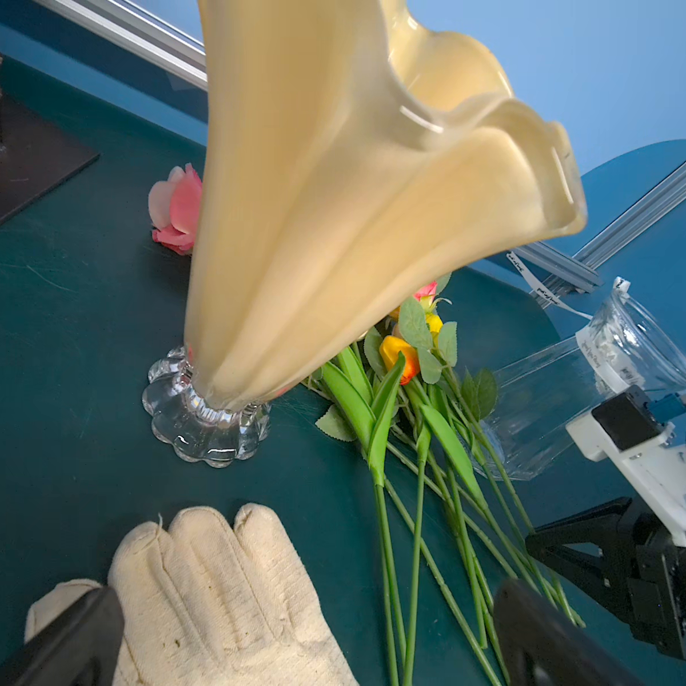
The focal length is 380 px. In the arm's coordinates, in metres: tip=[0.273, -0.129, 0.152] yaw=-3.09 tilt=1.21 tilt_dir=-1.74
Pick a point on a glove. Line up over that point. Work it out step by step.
Glove: at (220, 582)
Going straight down, the gripper lands at: (176, 638)
Gap right in the picture ~ 0.018 m
Gap up in the picture ~ 0.024 m
Picture right, in the arm's axes = (cos(yaw), sin(yaw)) = (cos(-3.09), sin(-3.09)) = (-0.999, -0.052)
Picture up, in the arm's axes = (-sin(yaw), cos(yaw)) = (0.052, -0.999)
Move = gap right * picture right + gap up * picture up = 0.018 * (-0.999, -0.052) + 0.024 * (0.052, -0.999) = (-0.017, -0.025) m
New position = tip + move = (0.273, -0.129) + (-0.017, -0.025) = (0.256, -0.154) m
Length of the move = sqrt((-0.017)**2 + (-0.025)**2) = 0.030 m
Lined up to begin with (within 0.02 m)? 0.030 >= 0.02, so no
